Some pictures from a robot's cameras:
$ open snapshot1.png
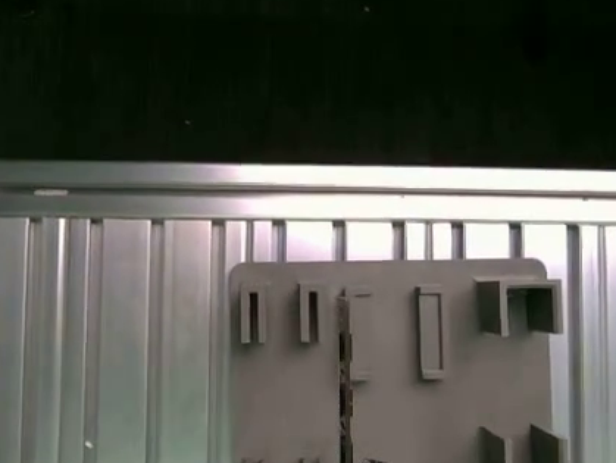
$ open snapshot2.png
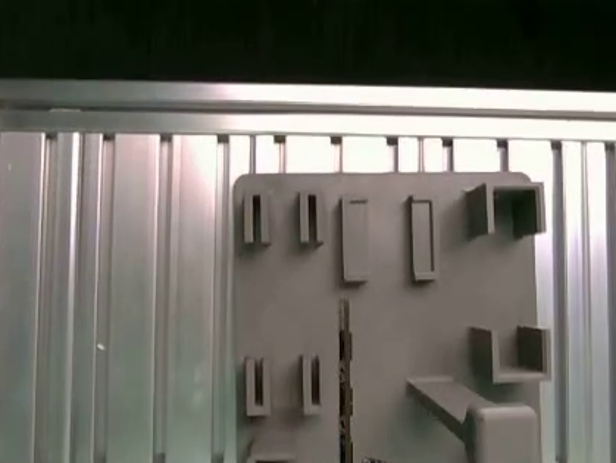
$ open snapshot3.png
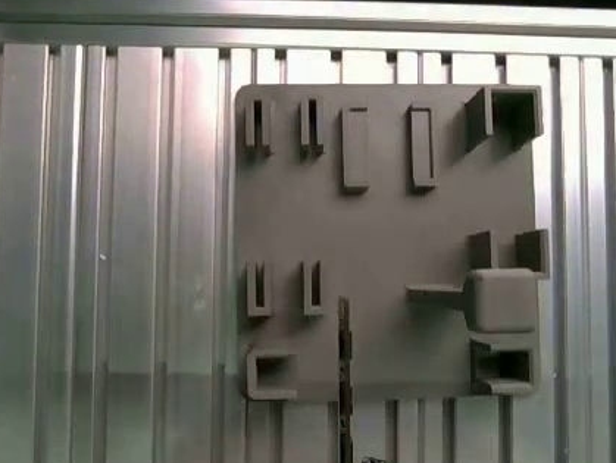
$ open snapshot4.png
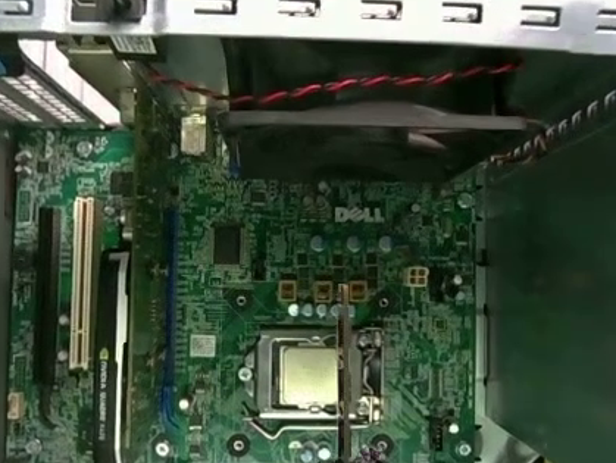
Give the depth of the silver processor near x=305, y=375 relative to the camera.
11.7 inches

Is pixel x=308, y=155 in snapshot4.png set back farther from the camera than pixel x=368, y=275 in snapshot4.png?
no

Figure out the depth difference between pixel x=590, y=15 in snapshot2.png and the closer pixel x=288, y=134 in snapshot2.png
33.8 inches

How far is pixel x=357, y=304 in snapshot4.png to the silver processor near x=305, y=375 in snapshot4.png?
1.8 inches

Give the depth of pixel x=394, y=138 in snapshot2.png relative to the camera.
16.4 inches

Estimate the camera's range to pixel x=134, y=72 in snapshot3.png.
16.2 inches

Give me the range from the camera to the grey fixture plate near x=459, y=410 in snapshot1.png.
14.5 inches

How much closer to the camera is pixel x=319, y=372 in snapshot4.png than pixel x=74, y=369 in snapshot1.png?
2.7 inches

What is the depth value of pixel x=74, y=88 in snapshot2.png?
16.0 inches

